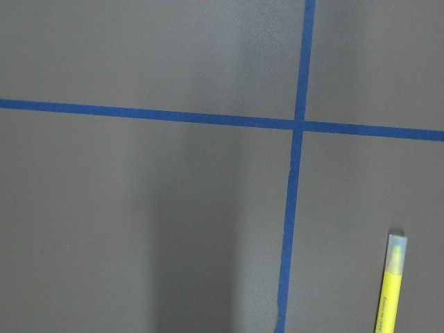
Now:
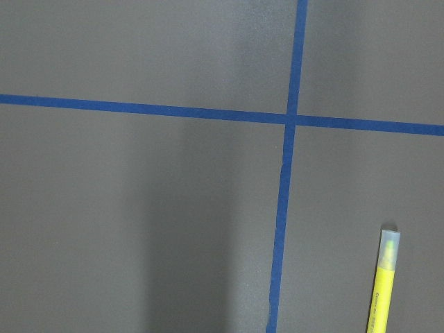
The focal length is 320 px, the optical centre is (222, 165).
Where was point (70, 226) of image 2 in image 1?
[197, 239]
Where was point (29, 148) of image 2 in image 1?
[168, 174]
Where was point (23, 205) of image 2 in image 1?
[160, 220]
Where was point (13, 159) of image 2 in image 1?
[154, 183]
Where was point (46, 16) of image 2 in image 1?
[187, 71]
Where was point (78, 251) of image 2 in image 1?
[203, 260]
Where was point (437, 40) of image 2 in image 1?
out of view
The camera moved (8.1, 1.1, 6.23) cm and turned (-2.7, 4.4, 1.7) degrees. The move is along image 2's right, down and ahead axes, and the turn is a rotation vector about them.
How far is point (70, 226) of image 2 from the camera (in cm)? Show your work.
Same point in image 1: (197, 239)
Lens distortion: small
Corrected for the turn = (197, 239) rotated by (2.7, -4.4, -1.7) degrees = (174, 225)
Shift in x = 174 - 70 = 104 px
Pixels from centre = 174 - 222 = -48 px
Depth = (focal length · move right - pixels from centre · move ahead) / shift = (320 · 8.1 - (-48) · 6.23) / 104 = (2592 - (-299.04)) / 104 = 2891.04 / 104 = 27.8 cm
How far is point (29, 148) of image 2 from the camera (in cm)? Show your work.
Same point in image 1: (168, 174)
Lens distortion: small
Corrected for the turn = (168, 174) rotated by (2.7, -4.4, -1.7) degrees = (142, 161)
Shift in x = 142 - 29 = 113 px
Pixels from centre = 142 - 222 = -80 px
Depth = (focal length · move right - pixels from centre · move ahead) / shift = (320 · 8.1 - (-80) · 6.23) / 113 = (2592 - (-498.4)) / 113 = 3090.4 / 113 = 27.3 cm
